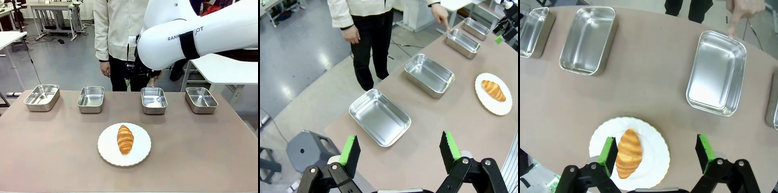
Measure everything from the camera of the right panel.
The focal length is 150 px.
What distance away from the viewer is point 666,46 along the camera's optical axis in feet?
1.17

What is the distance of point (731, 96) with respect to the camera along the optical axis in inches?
12.78

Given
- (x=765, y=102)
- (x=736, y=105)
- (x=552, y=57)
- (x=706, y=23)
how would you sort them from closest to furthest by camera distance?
(x=736, y=105)
(x=765, y=102)
(x=552, y=57)
(x=706, y=23)

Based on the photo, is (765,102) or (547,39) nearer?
(765,102)

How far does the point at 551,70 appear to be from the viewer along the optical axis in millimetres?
391

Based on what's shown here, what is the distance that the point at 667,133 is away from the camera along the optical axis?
0.36 m

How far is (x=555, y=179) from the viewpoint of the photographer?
1.692 ft

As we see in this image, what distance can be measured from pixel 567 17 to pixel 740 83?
1.800 feet

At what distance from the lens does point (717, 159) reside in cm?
9.4

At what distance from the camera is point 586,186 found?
8.6 centimetres

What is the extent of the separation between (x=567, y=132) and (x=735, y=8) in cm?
55.9

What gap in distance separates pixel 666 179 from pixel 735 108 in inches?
10.43

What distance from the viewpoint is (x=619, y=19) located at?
36.3 cm

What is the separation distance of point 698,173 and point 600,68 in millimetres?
386

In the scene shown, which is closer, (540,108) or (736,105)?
(736,105)

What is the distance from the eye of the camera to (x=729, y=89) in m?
0.34

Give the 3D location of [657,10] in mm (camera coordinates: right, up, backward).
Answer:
(84, 891, -1257)

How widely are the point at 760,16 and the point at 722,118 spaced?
1660 mm

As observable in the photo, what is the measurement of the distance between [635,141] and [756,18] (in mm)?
1755

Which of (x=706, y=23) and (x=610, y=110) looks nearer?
(x=610, y=110)

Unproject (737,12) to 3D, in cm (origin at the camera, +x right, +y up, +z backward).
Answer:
(19.4, 19.3, -23.6)

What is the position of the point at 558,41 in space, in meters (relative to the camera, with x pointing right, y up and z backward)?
(-0.296, 0.190, -0.385)

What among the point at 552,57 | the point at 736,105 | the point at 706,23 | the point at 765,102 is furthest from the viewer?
the point at 706,23
